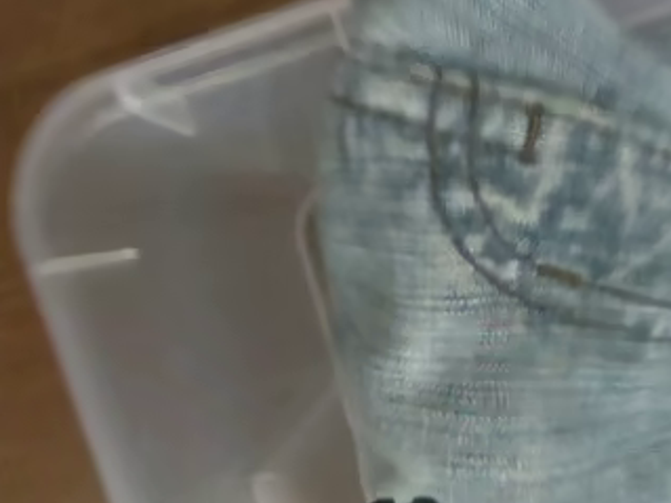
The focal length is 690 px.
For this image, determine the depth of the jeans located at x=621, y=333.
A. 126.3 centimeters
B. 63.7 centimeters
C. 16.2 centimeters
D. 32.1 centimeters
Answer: C
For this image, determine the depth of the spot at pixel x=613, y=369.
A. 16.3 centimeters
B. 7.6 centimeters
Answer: A
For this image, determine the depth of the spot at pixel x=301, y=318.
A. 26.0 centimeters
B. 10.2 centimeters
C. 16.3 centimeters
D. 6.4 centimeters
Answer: A
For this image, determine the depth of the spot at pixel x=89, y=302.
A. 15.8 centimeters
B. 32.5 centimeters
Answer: A
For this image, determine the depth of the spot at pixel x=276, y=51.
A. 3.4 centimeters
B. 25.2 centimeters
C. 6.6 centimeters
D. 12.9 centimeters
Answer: D
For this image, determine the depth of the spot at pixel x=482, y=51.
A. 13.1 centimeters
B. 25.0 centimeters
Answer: A
